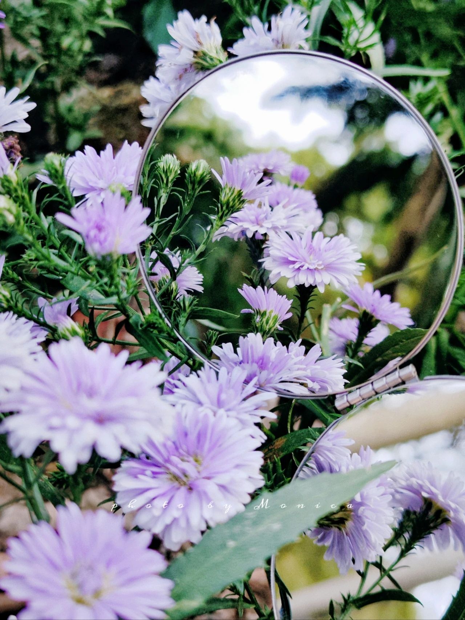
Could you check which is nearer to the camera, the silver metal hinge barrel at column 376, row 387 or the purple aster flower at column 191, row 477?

the purple aster flower

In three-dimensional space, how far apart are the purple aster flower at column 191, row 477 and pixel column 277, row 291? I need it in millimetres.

approx. 50 millimetres

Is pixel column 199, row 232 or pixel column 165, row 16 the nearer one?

pixel column 199, row 232

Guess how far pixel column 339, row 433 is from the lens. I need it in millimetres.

approx. 146 millimetres

